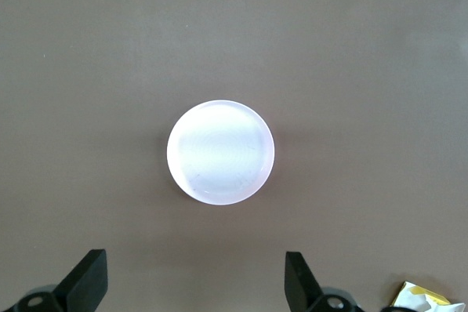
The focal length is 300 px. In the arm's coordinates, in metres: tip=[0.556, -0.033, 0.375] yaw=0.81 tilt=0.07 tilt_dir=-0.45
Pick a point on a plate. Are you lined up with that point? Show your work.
Plate: pixel (221, 145)
Spot straight below the gripper: (206, 144)
Error right in the picture ≈ 0.027 m
Error up in the picture ≈ -0.002 m
Picture right, in the arm's axes = (cos(yaw), sin(yaw)) = (cos(0.81), sin(0.81)) = (0.689, 0.724)
Picture up, in the arm's axes = (-sin(yaw), cos(yaw)) = (-0.724, 0.689)
Move = error right · picture right + error up · picture up = 0.027 · (0.689, 0.724) + (-0.002) · (-0.724, 0.689) = (0.020, 0.018) m
Target = tip + move = (0.556, -0.033) + (0.020, 0.018) = (0.576, -0.015) m
Length of the move = √(0.020² + 0.018²) = 0.027 m
Lined up (within 0.02 m)? 0.027 ≥ 0.02, so no
